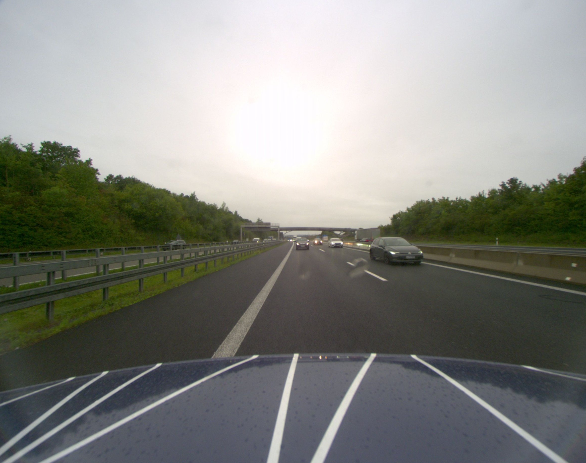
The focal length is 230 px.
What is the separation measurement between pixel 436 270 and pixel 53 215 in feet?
128

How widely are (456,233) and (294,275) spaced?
47835mm

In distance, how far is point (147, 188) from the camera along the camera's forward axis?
4405cm

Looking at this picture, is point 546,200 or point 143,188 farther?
point 143,188

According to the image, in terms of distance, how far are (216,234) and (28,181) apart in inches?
1696

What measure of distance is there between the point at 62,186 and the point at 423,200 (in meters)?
73.6

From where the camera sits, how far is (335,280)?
876 cm

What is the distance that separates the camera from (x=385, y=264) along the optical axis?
12730 millimetres

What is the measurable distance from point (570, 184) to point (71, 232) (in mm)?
62539

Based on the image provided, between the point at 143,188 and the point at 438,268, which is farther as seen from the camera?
the point at 143,188

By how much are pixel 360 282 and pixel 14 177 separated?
42808 mm

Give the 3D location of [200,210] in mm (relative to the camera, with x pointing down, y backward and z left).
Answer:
(-6289, -71359, 28518)

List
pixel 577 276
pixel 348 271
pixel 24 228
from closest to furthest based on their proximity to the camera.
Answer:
pixel 577 276, pixel 348 271, pixel 24 228

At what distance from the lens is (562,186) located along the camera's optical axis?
100ft

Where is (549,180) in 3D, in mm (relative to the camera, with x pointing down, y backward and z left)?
(-8611, -38361, -43589)

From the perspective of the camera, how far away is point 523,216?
3194 cm

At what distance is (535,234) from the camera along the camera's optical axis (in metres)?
30.1

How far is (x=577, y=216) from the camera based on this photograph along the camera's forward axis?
26387 millimetres

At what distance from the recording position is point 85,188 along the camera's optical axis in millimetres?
36497

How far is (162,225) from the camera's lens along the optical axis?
45.2m

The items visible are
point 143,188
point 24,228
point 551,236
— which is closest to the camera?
point 24,228

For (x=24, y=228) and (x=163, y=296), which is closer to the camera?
(x=163, y=296)

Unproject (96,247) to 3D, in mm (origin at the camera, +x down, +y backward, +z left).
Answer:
(2261, -31130, 26385)
